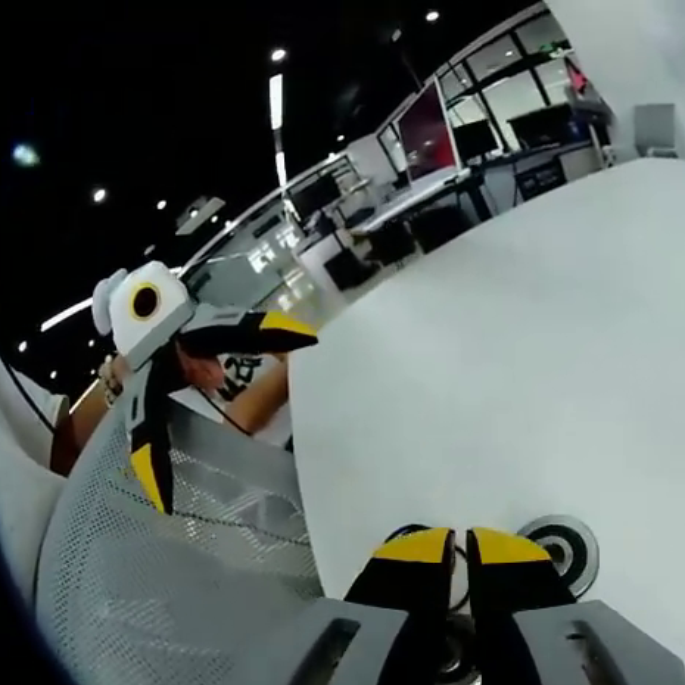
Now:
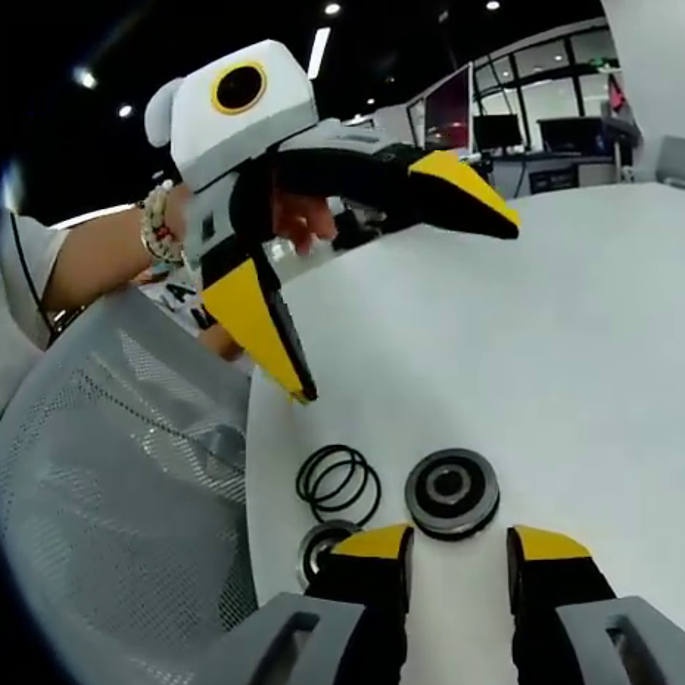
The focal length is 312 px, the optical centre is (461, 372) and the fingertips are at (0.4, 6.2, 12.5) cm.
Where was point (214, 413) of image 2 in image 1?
[252, 491]
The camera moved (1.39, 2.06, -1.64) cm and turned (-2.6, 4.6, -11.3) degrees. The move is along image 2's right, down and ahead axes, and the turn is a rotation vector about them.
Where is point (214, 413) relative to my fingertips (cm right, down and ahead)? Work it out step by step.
Same point in image 1: (252, 491)
Lens distortion: too large to triangulate
Estimated depth: about 21.7 cm
Right of the camera: about -22.5 cm
Down from the camera: about 3.7 cm
From the fingertips = (right, down, depth) - fingertips = (-22.5, 3.7, 21.7) - (0.4, 6.2, 12.5) = (-22.9, -2.5, 9.2) cm
Between the fingers? no
